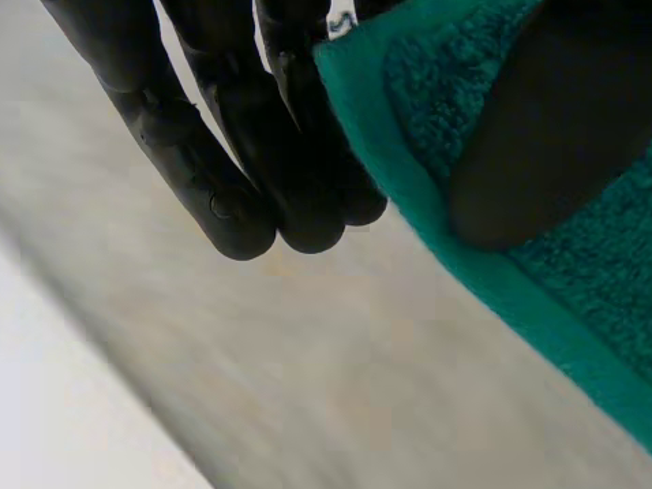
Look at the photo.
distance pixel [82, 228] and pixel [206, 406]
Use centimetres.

The distance separating pixel [82, 228] and pixel [206, 406] is roughly 19.3 centimetres.

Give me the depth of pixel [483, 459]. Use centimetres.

Looking through the camera, pixel [483, 459] is about 46.6 centimetres away.

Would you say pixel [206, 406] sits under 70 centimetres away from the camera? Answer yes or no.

yes

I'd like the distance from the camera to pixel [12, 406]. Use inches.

Pixel [12, 406] lies at roughly 20.2 inches from the camera.

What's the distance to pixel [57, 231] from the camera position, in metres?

Pixel [57, 231] appears at a camera distance of 0.491 metres.

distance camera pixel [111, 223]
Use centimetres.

Seen from the camera, pixel [111, 223] lies at a depth of 48.4 centimetres.

